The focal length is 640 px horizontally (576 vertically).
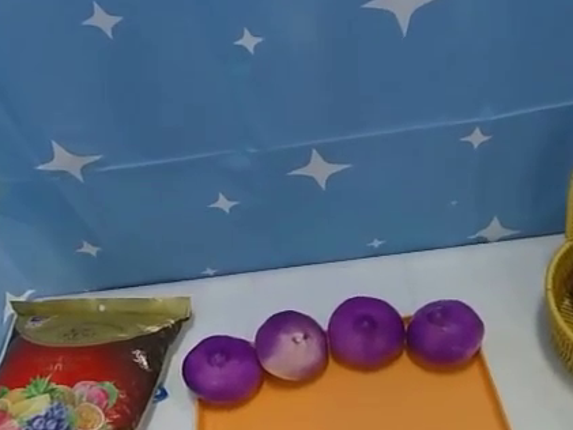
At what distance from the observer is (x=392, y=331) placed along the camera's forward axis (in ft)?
2.119

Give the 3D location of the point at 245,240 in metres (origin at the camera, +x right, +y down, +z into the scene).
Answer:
(-0.047, 0.034, 0.758)

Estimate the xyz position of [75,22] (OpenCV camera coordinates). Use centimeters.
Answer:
(-16.1, -16.3, 52.9)

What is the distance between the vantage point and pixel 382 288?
70.6 centimetres

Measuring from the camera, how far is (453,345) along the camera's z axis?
24.25 inches

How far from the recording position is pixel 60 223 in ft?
2.371

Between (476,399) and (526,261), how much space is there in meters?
0.208

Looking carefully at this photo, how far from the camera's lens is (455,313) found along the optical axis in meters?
0.629

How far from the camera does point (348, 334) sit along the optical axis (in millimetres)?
647

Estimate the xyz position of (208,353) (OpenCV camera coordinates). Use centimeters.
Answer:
(-7.9, 15.6, 64.5)

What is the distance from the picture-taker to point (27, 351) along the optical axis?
2.292 ft

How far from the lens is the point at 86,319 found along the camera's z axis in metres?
0.739

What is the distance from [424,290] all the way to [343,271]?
0.360 ft

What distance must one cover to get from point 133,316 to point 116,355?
0.220 feet

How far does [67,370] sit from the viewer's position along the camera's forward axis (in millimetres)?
667
